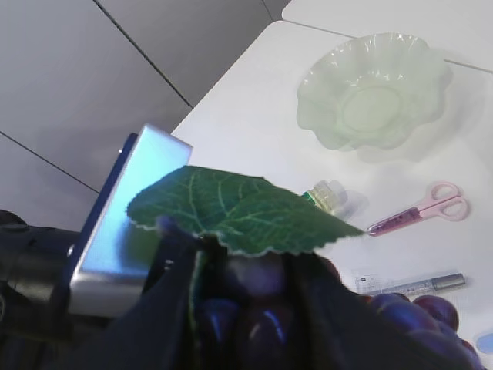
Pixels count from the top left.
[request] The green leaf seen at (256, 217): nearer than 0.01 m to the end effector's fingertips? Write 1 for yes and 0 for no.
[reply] 0
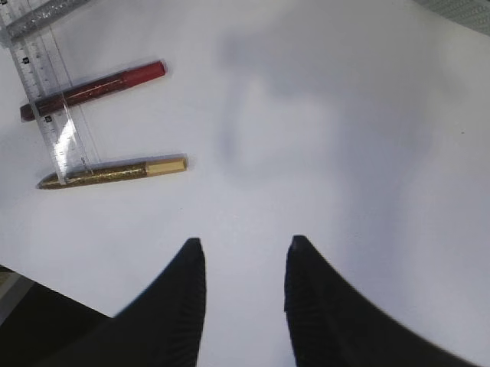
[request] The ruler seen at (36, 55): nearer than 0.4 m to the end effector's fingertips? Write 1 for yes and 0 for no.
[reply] 1
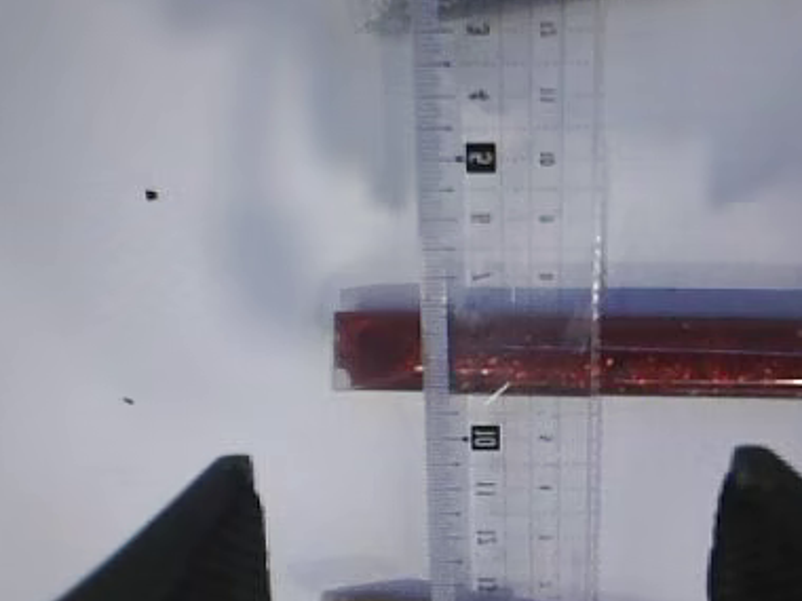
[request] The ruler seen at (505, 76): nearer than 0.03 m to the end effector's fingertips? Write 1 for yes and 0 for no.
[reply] 0
